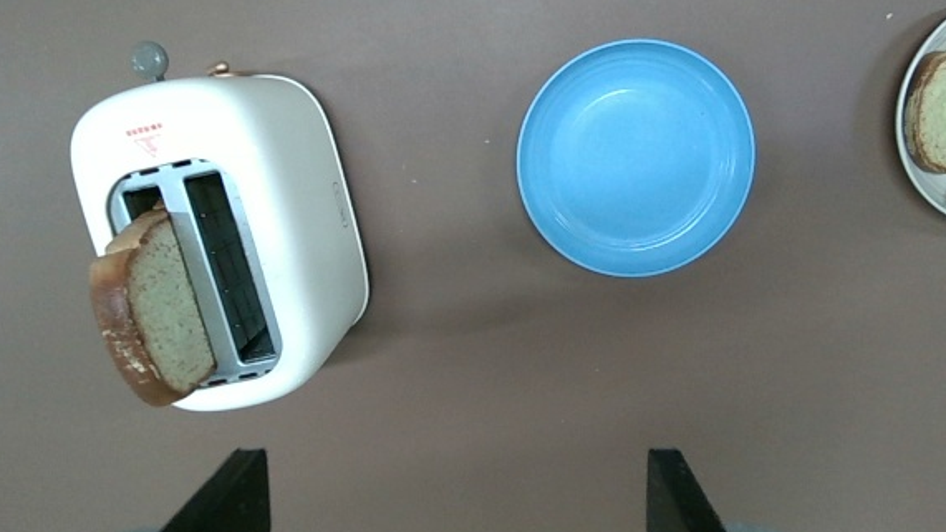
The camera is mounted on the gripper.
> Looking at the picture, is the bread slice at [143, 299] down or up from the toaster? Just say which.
Down
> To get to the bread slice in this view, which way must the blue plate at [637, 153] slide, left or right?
Left
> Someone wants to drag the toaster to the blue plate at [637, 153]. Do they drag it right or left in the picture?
Right
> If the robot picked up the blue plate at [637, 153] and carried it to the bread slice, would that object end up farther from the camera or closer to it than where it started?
Closer
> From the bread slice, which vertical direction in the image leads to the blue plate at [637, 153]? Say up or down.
Up
